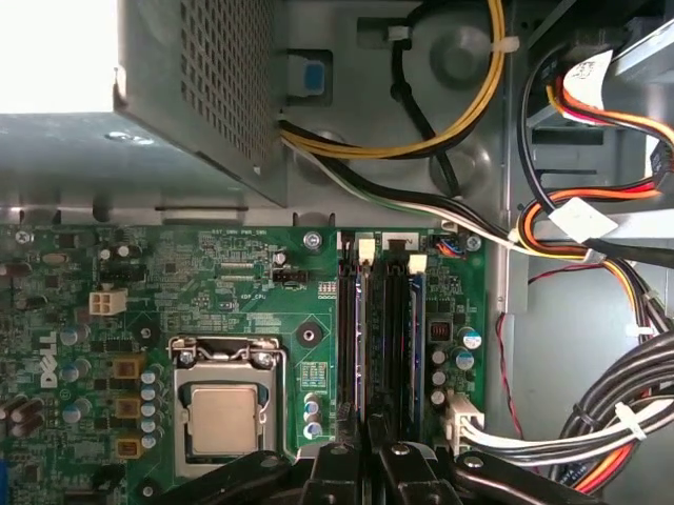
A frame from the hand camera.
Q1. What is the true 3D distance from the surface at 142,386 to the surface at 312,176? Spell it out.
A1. twelve centimetres

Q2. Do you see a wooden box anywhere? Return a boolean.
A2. false

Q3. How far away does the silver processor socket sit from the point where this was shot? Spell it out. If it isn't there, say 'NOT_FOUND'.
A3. nineteen centimetres

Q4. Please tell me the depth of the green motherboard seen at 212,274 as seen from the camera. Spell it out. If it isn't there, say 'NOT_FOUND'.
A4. nineteen centimetres

